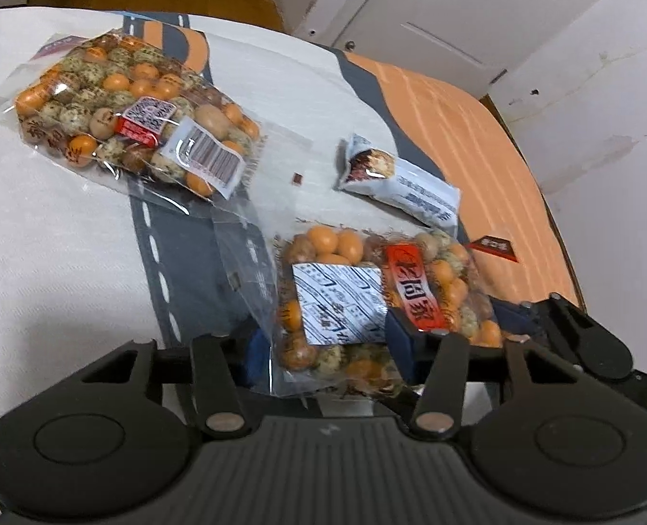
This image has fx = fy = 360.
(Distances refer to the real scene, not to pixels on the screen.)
Measured point to point, the spot at pixel column 50, row 226 and the spot at pixel column 165, row 191 are 5.9 centimetres apart.
Seen from the camera, of the spot at pixel column 165, row 191 and the spot at pixel column 500, row 87 the further one is the spot at pixel column 500, row 87.
Of the spot at pixel column 395, row 51 and the spot at pixel column 158, row 250, the camera is closer to the spot at pixel column 158, row 250.
The estimated depth of the spot at pixel column 526, row 258 from the camera is 29.8 centimetres.
Measured from the camera, the spot at pixel column 88, row 119 is 12.5 centimetres away.
The vector from the spot at pixel column 88, row 119 to the spot at pixel column 158, row 250 has a length of 7.0 centimetres.
The segment joining the spot at pixel column 500, row 87 and the spot at pixel column 395, row 51 has a length of 65.7 centimetres.
The spot at pixel column 50, row 226 is at a depth of 12.6 centimetres.
